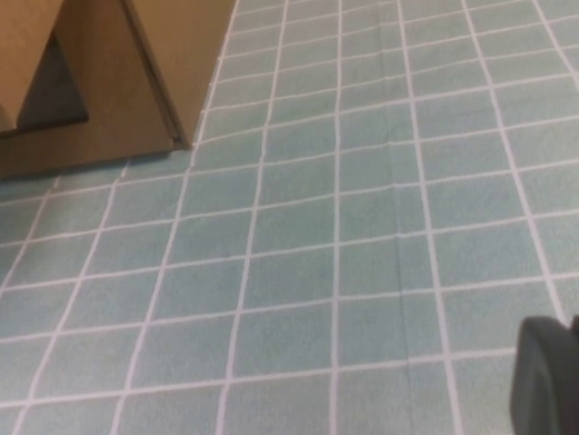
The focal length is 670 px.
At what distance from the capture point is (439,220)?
0.310 metres

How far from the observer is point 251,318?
28.6 centimetres

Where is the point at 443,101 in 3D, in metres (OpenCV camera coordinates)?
(0.089, -0.067, 0.387)

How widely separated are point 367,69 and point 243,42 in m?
0.114

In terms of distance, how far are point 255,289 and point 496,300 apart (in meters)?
0.104

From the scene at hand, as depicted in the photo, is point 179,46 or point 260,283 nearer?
point 260,283

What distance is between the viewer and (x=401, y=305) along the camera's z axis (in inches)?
10.80

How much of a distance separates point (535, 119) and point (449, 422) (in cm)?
19.2

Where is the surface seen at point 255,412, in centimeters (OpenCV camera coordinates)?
(-1.3, 7.3, 24.9)

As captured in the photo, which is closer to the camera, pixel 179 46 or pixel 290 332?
pixel 290 332

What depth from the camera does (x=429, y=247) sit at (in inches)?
11.70

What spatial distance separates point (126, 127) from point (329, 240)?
15.1 cm

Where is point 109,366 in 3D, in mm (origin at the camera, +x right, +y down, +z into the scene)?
(-75, 62, 282)

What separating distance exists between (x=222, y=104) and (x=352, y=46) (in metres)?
0.100

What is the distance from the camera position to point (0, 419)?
27.2 cm

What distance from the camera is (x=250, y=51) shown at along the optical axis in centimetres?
49.2

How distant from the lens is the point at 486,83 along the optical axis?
1.286 ft

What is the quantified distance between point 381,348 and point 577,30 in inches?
10.68

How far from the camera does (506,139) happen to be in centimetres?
34.7

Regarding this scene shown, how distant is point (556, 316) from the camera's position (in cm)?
25.4

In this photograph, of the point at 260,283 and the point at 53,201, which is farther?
the point at 53,201
